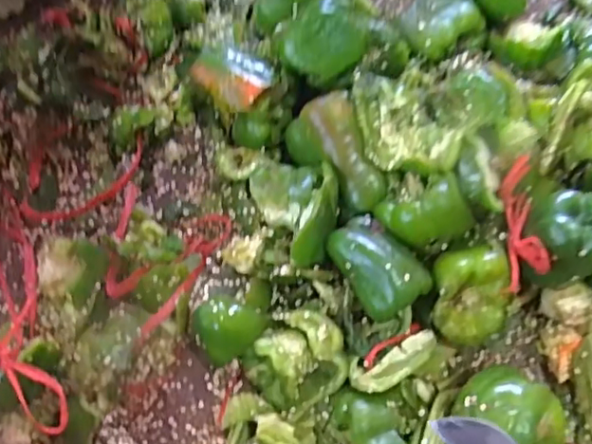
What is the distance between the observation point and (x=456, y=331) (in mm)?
499

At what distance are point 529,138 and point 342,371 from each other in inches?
9.61

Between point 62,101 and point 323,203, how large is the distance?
0.276m

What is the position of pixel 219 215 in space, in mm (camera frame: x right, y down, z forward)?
(-70, -6, 563)

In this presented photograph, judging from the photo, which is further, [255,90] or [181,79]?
[181,79]

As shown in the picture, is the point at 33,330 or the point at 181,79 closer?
the point at 33,330

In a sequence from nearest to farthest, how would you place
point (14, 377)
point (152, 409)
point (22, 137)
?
point (14, 377) → point (152, 409) → point (22, 137)

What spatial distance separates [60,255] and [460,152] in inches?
13.31

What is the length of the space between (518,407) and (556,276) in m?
0.104

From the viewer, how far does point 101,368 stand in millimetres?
502

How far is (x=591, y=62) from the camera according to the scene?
1.762 ft

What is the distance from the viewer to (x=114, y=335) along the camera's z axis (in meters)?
0.508

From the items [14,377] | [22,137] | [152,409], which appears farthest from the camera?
[22,137]

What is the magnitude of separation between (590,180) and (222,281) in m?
0.328

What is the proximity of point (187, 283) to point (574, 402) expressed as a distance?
1.105 feet

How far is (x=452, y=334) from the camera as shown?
1.638ft

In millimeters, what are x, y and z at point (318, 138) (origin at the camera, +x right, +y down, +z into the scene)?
(19, -72, 535)

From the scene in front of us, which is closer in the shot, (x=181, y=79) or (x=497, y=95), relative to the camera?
(x=497, y=95)

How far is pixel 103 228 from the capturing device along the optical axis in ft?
1.873

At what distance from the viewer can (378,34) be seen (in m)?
0.565

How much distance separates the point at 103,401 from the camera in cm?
50.2

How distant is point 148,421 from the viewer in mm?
516

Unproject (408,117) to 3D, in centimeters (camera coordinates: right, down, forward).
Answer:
(10.0, -9.3, 54.7)
